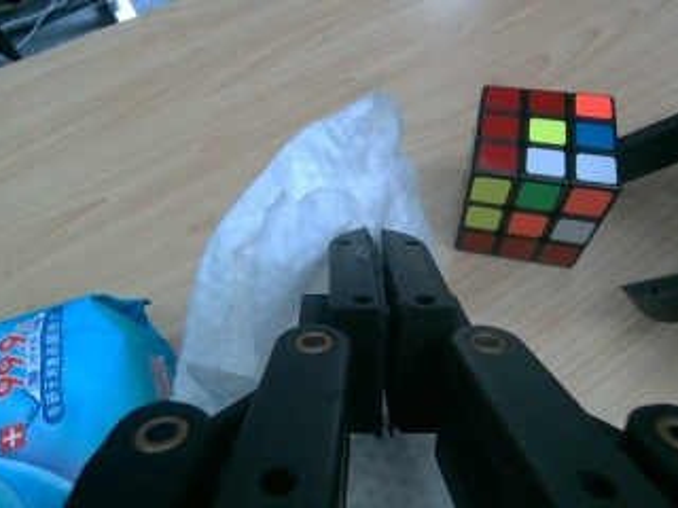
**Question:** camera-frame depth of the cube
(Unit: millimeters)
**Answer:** Roughly 179 millimetres

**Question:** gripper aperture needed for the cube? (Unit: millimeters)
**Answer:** Roughly 55 millimetres

